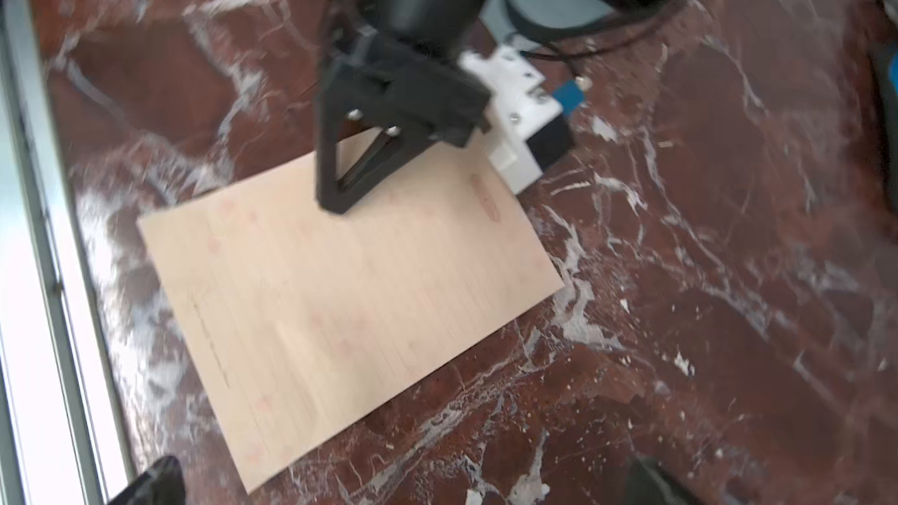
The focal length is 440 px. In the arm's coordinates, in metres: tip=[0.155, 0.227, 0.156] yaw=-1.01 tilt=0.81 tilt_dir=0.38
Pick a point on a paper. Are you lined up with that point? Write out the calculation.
Paper: pixel (322, 306)
Going straight down, the gripper lands at: (351, 421)
Gap right in the image ≈ -0.019 m
Gap up in the image ≈ 0.057 m
Image right, in the arm's axes = (cos(yaw), sin(yaw)) = (cos(-1.01), sin(-1.01)) = (0.532, -0.847)
Image up, in the arm's axes = (-sin(yaw), cos(yaw)) = (0.847, 0.532)
Move = gap right × image right + gap up × image up = -0.019 × (0.532, -0.847) + 0.057 × (0.847, 0.532) = (0.038, 0.046) m
New position = tip + move = (0.155, 0.227) + (0.038, 0.046) = (0.193, 0.273) m
Length of the move = √(0.038² + 0.046²) = 0.060 m
Lined up (within 0.02 m)? 0.060 ≥ 0.02, so no
